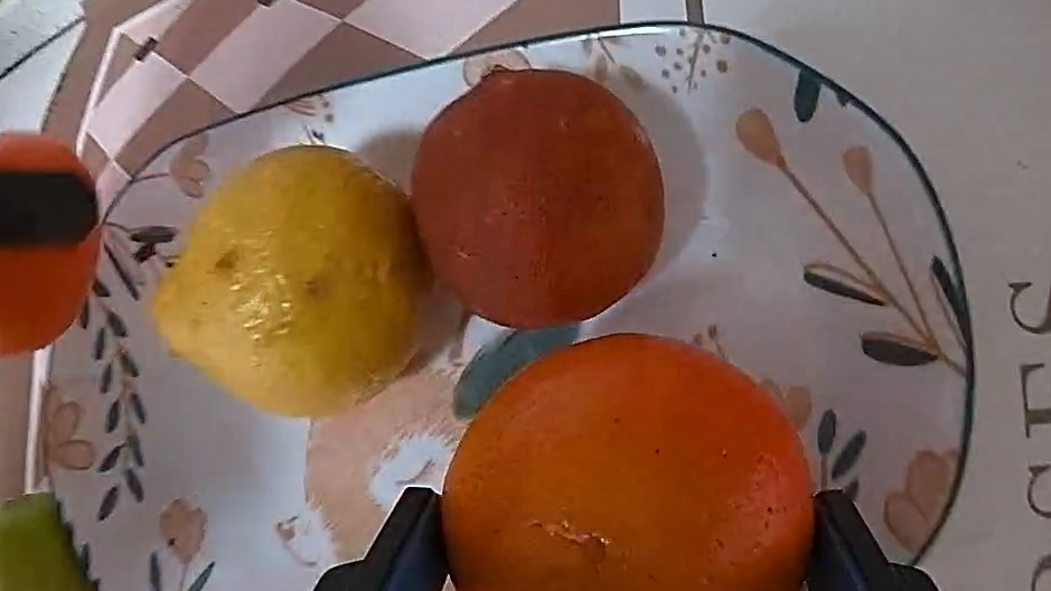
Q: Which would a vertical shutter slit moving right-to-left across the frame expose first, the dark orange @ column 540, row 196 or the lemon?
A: The dark orange.
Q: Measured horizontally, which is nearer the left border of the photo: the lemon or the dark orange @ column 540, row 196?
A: The lemon.
